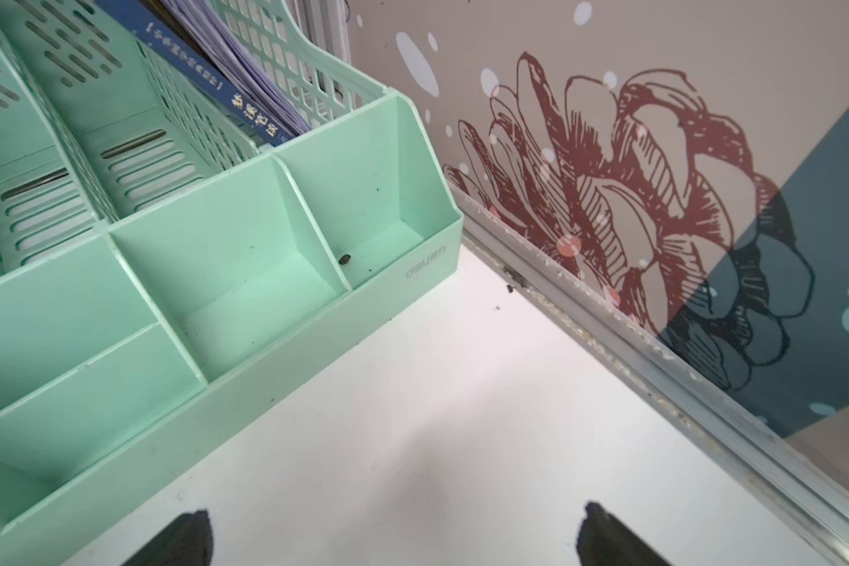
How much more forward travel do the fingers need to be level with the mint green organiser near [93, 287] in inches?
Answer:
3.8
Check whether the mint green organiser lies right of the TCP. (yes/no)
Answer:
No
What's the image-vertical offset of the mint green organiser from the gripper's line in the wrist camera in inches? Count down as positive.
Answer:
-0.7
